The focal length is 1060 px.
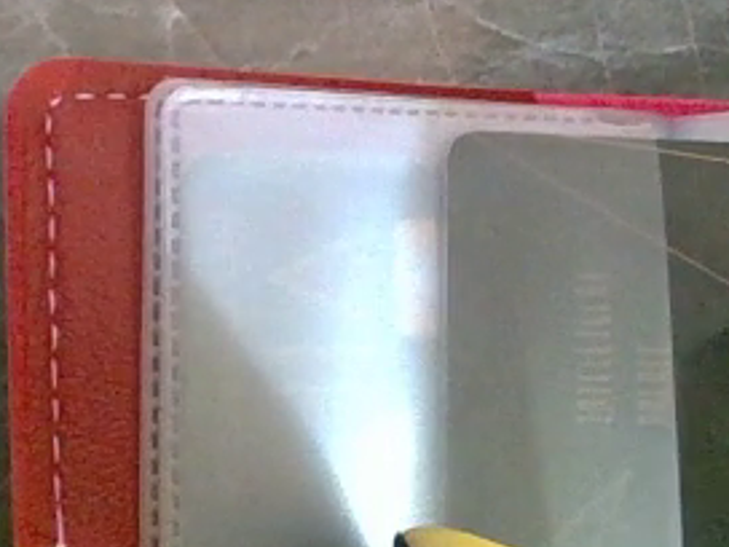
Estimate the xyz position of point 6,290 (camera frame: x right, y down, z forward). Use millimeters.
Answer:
(-30, 2, 84)

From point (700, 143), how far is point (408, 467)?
46mm

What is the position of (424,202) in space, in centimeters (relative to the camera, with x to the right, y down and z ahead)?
(0.5, -0.7, 10.0)

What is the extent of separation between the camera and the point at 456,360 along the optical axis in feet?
0.333

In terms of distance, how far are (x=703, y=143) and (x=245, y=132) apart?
50 mm

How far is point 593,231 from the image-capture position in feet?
0.354

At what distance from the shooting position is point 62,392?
0.085 metres

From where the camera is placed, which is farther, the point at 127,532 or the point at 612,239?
the point at 612,239

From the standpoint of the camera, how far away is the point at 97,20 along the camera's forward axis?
9.5 centimetres

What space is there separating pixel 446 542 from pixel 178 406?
0.024 m

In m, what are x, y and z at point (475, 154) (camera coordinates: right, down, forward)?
(0.010, -0.011, 0.102)

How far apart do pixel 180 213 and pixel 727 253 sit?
0.058 metres

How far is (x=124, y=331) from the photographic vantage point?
8.7 centimetres

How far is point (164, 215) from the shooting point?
8.8 cm

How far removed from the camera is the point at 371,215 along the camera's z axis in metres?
0.097

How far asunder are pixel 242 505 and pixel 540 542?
0.103 feet

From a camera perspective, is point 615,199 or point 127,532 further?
point 615,199

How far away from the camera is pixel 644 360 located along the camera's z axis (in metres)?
0.111

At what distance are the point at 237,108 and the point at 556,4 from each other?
1.94 inches

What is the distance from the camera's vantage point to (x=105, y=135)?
0.086m
